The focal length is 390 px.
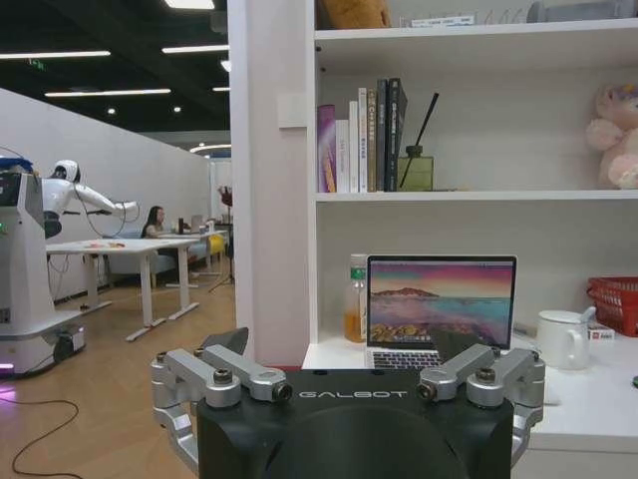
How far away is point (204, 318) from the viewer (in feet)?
12.307

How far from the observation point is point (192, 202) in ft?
19.570

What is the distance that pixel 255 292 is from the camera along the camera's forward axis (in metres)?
1.174

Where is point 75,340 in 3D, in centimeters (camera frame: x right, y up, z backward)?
(-179.1, -70.0, -283.8)

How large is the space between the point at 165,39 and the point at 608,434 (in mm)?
6724

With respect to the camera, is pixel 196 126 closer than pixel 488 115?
No

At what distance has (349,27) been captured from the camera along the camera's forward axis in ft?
2.845

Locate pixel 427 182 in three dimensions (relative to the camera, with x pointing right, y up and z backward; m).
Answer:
(0.263, 0.155, -0.969)

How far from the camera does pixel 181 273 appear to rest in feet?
12.680

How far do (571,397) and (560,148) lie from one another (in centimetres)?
70.1

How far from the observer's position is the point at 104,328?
11.368 ft

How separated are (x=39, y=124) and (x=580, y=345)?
4885 mm

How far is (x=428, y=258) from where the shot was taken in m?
0.804

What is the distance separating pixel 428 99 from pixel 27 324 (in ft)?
8.945

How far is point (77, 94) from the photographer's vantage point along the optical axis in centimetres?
581.7

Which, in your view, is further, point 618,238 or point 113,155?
point 113,155

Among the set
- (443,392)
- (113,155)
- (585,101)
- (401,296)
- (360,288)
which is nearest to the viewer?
(443,392)

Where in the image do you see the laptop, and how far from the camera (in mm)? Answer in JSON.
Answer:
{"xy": [439, 311], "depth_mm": 823}
